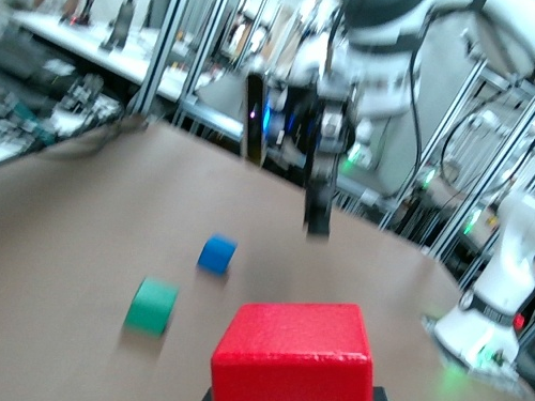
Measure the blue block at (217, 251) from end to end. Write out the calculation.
Actual size ≈ 6.6 cm
Edges: (209, 270), (224, 238)
Size in pixels = √((224 − 209)² + (270 − 238)²) = 35 px
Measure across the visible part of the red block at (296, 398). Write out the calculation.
Actual size ≈ 4.8 cm
Edges: (214, 398), (371, 398)
Size in pixels = 371 − 214 = 157 px
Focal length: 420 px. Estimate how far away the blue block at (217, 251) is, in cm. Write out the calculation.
Distance = focal length × actual size ÷ size in pixels = 420 × 6.6 ÷ 35 = 79.2 cm
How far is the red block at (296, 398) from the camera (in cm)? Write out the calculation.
Distance = focal length × actual size ÷ size in pixels = 420 × 4.8 ÷ 157 = 12.8 cm
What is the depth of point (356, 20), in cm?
44.2
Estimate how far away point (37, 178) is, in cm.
75.4
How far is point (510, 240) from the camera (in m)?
0.877
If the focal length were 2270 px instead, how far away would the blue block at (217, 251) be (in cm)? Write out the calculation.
Distance = focal length × actual size ÷ size in pixels = 2270 × 6.6 ÷ 35 = 428.1 cm
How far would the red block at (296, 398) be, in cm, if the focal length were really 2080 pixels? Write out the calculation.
Distance = focal length × actual size ÷ size in pixels = 2080 × 4.8 ÷ 157 = 63.6 cm
